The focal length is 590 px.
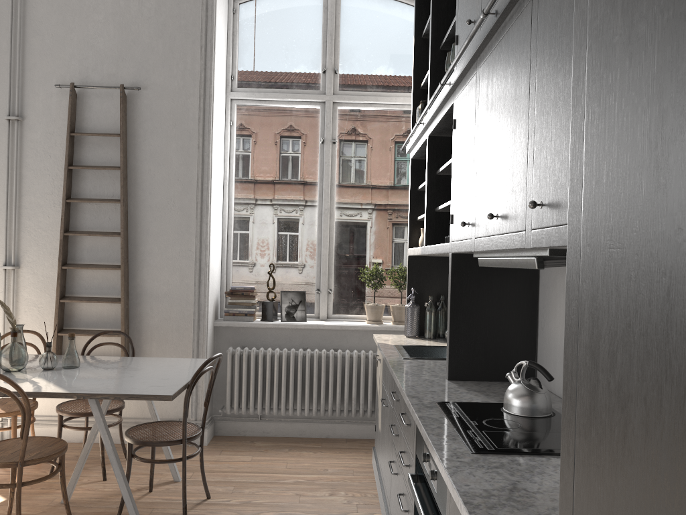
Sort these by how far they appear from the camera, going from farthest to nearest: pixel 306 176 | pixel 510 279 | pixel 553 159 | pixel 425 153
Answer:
pixel 306 176
pixel 425 153
pixel 510 279
pixel 553 159

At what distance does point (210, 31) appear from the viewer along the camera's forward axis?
4655 mm

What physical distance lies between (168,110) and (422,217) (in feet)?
7.20

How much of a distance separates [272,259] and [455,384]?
285 centimetres

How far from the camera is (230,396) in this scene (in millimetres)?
4823

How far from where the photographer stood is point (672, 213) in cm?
58

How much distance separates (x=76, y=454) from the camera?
438cm

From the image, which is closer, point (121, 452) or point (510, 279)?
point (510, 279)

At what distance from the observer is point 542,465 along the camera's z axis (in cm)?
159

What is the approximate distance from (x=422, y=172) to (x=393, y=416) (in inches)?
75.1

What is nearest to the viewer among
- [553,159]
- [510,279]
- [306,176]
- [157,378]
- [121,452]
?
[553,159]

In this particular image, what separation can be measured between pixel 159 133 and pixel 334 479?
2.91 metres

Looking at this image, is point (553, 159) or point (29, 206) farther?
point (29, 206)

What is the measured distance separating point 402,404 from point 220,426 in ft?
8.71

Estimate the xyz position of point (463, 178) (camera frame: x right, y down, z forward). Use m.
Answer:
(0.50, -0.35, 2.49)

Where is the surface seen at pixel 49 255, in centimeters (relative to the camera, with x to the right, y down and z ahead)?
(-230, -6, 465)

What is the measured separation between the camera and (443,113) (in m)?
3.02

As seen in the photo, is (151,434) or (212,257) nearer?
(151,434)

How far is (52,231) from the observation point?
15.3 ft

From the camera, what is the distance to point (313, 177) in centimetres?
519

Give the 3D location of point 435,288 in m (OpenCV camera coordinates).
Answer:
(0.67, 0.19, 4.31)

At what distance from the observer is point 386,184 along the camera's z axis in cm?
520

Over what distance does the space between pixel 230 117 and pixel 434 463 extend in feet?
13.1
